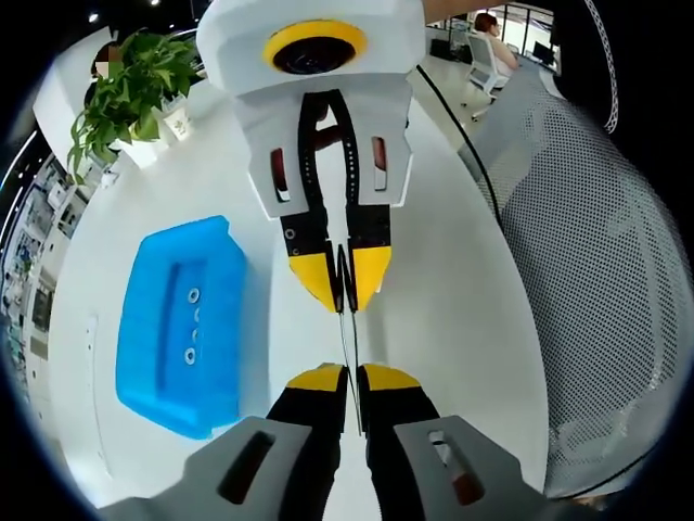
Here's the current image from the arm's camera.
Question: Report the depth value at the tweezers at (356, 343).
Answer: 15.7 cm.

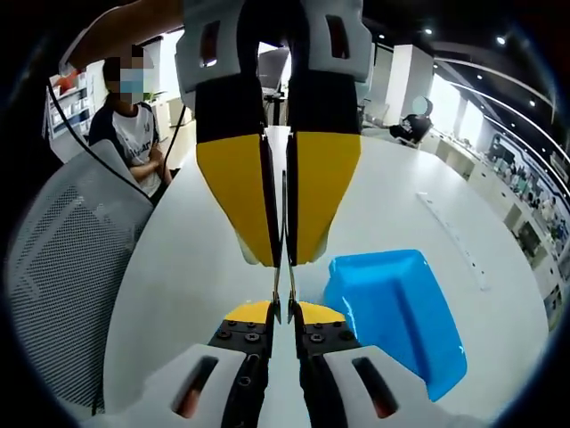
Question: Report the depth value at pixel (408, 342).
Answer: 14.2 cm.

